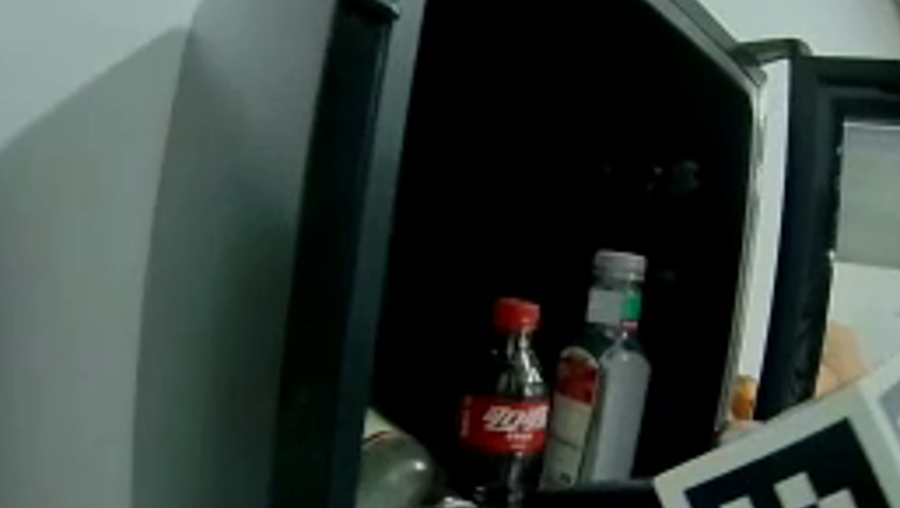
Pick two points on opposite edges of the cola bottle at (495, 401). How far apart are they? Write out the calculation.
True span ≈ 5.6 cm
Edges: (462, 397), (549, 408)
Span in pixels = sqrt((549 - 462)^2 + (408 - 397)^2) = 88 px
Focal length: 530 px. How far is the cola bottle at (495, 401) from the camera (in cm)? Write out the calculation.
Distance from the camera = focal length * true span / span in pixels = 530 * 5.6 / 88 = 33.7 cm
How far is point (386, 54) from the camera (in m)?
0.178
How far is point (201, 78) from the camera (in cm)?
34.8
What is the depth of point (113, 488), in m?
0.440
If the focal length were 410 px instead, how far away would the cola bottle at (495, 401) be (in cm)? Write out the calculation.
Distance from the camera = focal length * true span / span in pixels = 410 * 5.6 / 88 = 26.1 cm
